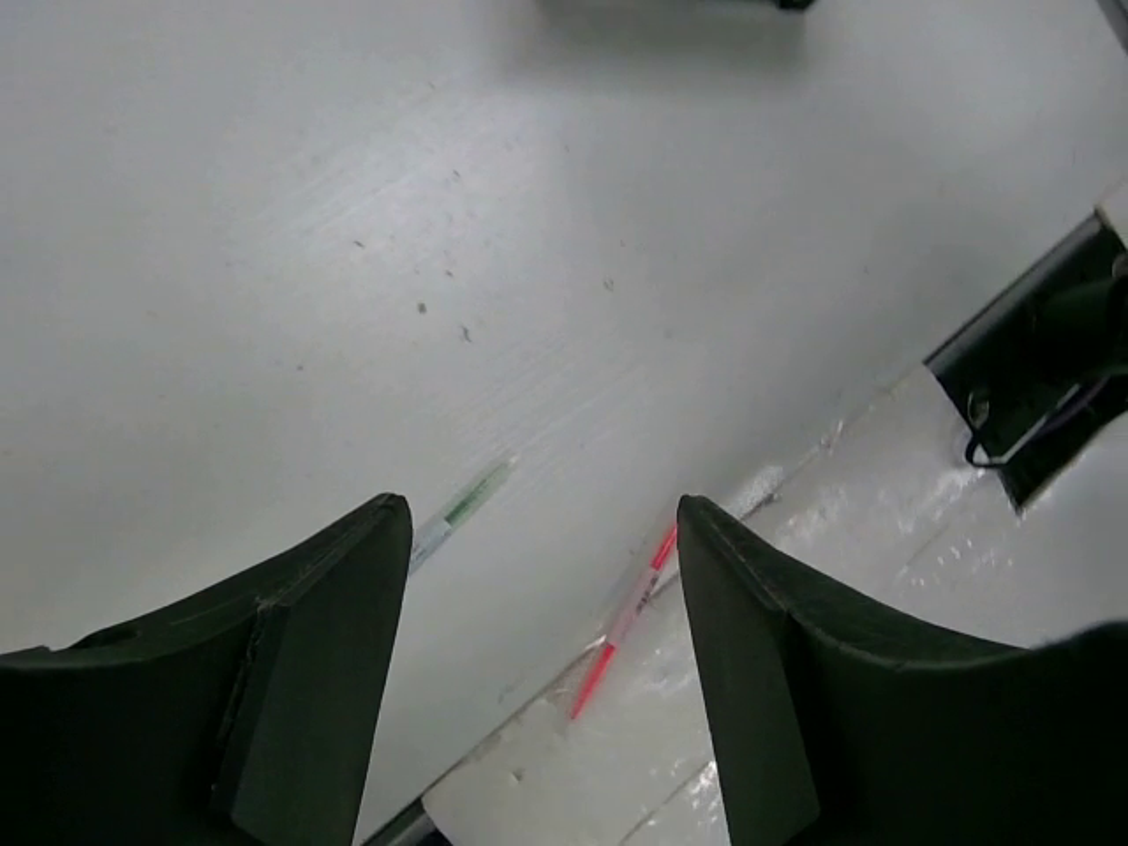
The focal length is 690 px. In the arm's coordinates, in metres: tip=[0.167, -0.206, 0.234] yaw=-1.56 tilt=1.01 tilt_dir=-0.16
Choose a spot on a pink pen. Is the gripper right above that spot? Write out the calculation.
Pink pen: pixel (644, 589)
Going straight down, the gripper lands at: (450, 504)
Offset right in the image: about 0.110 m
Offset up in the image: about -0.049 m
Image right, in the arm's axes = (cos(yaw), sin(yaw)) = (cos(-1.56), sin(-1.56)) = (0.011, -1.000)
Image up, in the arm's axes = (-sin(yaw), cos(yaw)) = (1.000, 0.011)
Move = offset right * image right + offset up * image up = 0.110 * (0.011, -1.000) + (-0.049) * (1.000, 0.011) = (-0.048, -0.111) m
New position = tip + move = (0.167, -0.206) + (-0.048, -0.111) = (0.119, -0.317) m
Distance to move = sqrt((-0.048)^2 + (-0.111)^2) = 0.121 m
Lined up (within 0.02 m)? 0.121 >= 0.02, so no
